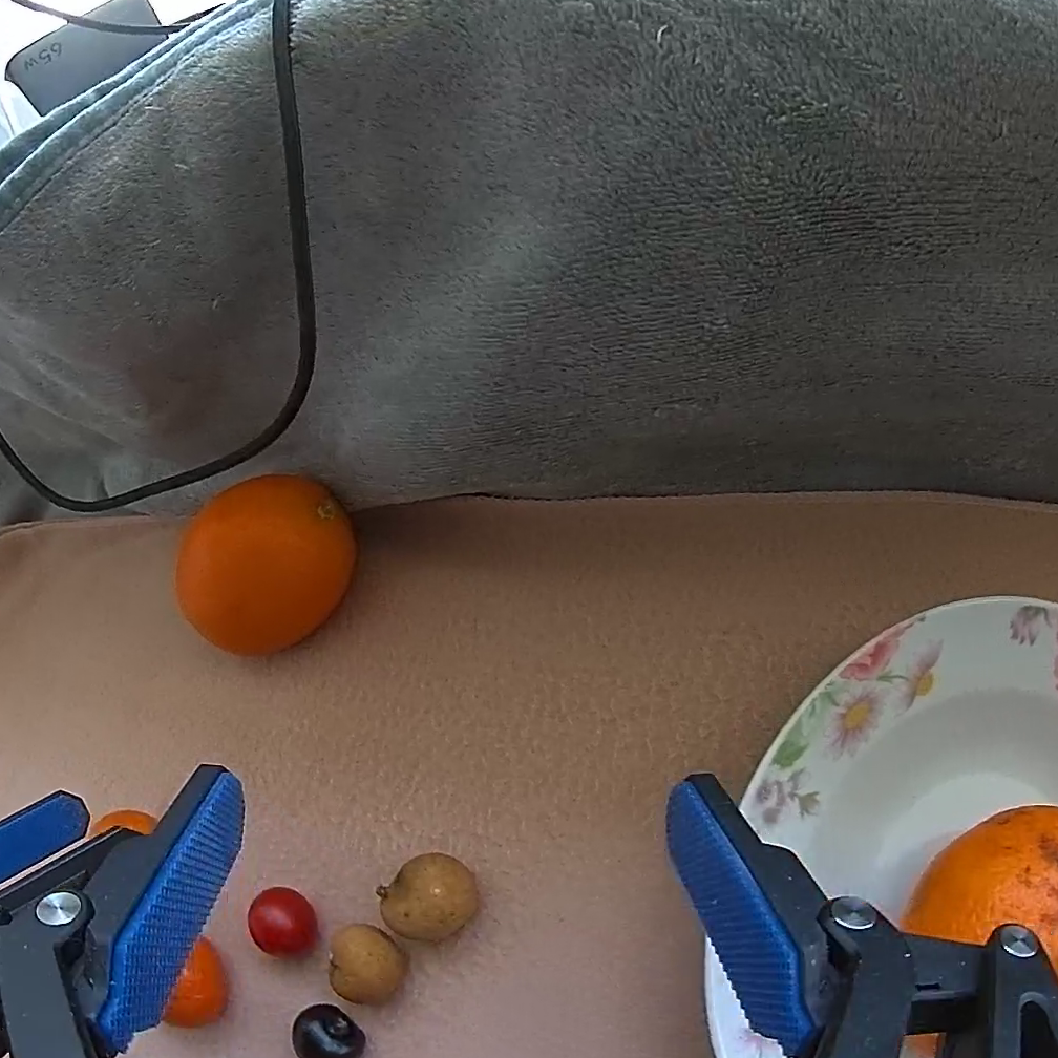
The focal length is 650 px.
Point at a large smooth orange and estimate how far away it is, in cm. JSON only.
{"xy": [268, 557], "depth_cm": 21.5}
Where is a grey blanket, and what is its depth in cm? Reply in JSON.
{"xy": [653, 216], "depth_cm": 10.0}
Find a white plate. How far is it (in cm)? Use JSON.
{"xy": [979, 709], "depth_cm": 14.0}
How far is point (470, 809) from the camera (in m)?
0.201
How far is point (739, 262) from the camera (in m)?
0.103
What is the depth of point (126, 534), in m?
0.310
